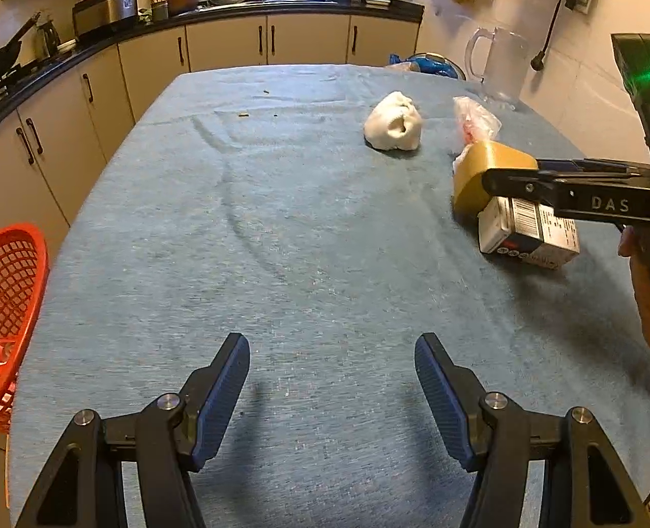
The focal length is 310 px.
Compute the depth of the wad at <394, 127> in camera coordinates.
266mm.

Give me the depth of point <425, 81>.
479mm.

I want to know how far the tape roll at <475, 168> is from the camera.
192mm.

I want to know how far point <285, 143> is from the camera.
286mm.

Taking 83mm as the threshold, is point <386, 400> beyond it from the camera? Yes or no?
Yes.

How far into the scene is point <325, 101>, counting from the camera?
363mm.

